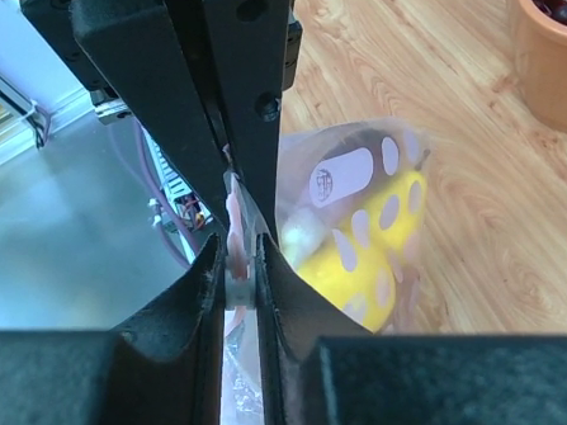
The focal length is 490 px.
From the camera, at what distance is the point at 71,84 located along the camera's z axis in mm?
778

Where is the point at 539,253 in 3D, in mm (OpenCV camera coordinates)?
(247, 39, 496)

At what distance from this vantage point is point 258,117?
0.453ft

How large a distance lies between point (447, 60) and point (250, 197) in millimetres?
544

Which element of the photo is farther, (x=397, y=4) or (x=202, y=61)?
(x=397, y=4)

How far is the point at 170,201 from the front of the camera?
0.647 meters

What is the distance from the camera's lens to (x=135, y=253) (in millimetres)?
629

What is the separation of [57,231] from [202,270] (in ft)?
2.125

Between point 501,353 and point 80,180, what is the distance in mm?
750

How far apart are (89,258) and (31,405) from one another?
0.665m

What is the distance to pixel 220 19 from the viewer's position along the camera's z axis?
0.354 ft

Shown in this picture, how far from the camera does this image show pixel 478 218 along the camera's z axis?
52.7 centimetres

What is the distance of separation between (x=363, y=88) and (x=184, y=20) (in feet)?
1.788

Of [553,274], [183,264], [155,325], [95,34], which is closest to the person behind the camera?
[155,325]

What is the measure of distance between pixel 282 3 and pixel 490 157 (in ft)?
1.622

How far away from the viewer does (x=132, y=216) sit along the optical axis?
654 mm

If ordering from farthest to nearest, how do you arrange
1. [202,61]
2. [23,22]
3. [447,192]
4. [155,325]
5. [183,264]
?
[23,22]
[183,264]
[447,192]
[202,61]
[155,325]

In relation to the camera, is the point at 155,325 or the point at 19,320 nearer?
the point at 155,325

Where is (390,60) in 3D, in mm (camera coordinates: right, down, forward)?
(139, -199, 643)

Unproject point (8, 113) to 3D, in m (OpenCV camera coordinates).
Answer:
(-0.493, -0.177, 0.833)

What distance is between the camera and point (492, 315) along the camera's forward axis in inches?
19.09

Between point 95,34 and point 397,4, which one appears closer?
point 95,34

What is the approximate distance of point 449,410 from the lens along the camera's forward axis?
0.032 m
